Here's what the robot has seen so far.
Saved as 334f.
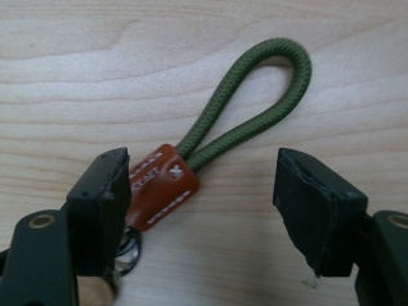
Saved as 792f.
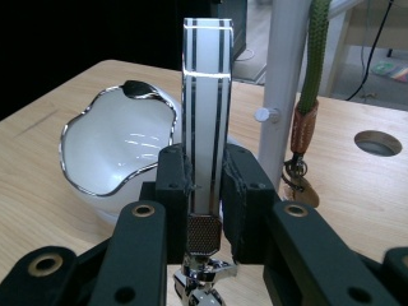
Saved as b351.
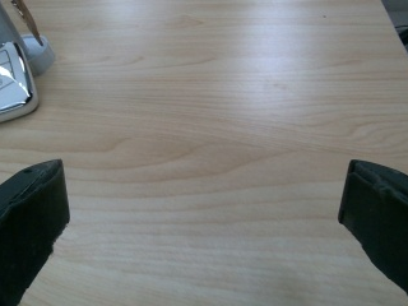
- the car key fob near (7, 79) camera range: 20 cm
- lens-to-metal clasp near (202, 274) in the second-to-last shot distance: 10 cm
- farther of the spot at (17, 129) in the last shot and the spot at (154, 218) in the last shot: the spot at (17, 129) in the last shot
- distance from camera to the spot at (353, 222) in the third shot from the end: 7 cm
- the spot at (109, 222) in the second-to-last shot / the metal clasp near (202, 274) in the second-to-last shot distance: 21 cm
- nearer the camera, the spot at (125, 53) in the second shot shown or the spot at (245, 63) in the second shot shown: the spot at (125, 53) in the second shot shown
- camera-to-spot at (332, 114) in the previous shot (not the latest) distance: 41 cm
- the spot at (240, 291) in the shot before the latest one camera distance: 23 cm
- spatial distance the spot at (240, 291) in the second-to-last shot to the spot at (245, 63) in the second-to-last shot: 187 cm
